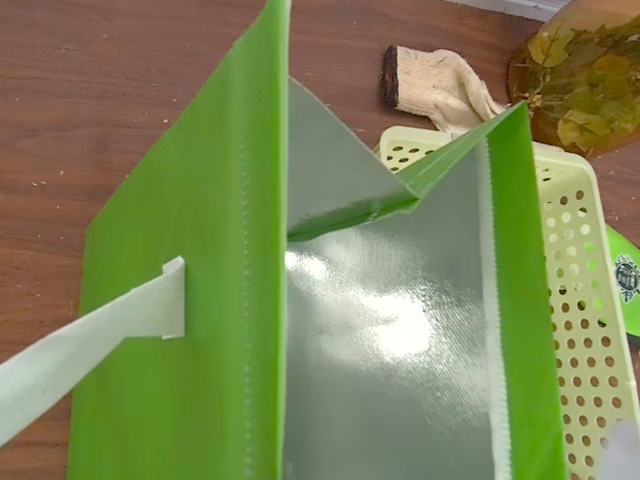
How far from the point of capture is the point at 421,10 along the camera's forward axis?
1.789 ft

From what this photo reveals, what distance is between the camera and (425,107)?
0.496 m

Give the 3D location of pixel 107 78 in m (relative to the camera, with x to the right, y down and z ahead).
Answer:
(-0.177, -0.125, 0.385)

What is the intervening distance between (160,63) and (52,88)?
91 mm

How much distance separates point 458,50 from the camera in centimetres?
55.3

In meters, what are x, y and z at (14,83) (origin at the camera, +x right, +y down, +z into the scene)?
(-0.239, -0.113, 0.354)

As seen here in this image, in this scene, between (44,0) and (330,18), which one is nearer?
(44,0)

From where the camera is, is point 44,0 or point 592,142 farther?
point 592,142

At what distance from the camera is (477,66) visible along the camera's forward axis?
56.0 centimetres

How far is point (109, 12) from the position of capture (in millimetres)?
399

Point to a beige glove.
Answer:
(439,89)

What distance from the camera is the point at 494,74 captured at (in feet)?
1.866

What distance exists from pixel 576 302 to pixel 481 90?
20.4cm

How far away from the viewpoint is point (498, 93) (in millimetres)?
564

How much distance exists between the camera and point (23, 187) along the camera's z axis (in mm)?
341

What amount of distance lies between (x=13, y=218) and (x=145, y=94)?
0.457 ft

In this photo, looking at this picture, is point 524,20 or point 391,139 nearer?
point 391,139

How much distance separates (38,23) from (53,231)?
16.5 cm
